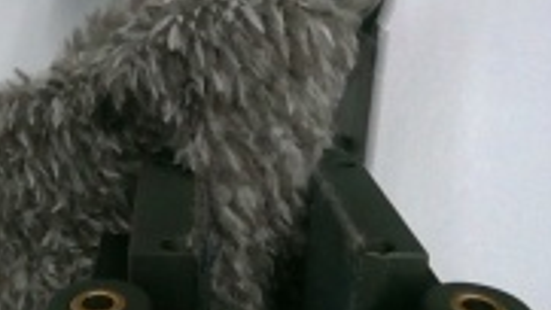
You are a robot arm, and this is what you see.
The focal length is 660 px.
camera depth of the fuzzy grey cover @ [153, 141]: 9.5cm
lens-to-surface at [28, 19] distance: 19.5cm
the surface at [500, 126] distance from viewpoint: 20.7cm
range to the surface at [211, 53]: 9.1cm
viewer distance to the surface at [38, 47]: 19.2cm
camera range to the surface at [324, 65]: 9.4cm
